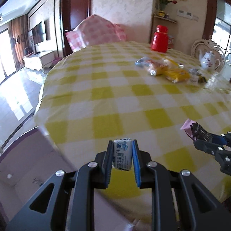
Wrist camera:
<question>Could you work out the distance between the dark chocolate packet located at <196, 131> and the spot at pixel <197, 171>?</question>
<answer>Approximately 8.0 cm</answer>
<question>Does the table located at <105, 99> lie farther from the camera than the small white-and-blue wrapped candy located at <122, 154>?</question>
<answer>Yes</answer>
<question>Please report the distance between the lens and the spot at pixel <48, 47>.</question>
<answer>Approximately 233.2 cm</answer>
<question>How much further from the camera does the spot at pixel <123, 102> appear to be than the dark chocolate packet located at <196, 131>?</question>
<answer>Approximately 12.3 cm</answer>
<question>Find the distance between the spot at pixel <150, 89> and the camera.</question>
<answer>Approximately 31.3 cm</answer>
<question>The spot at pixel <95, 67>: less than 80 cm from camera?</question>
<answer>Yes</answer>
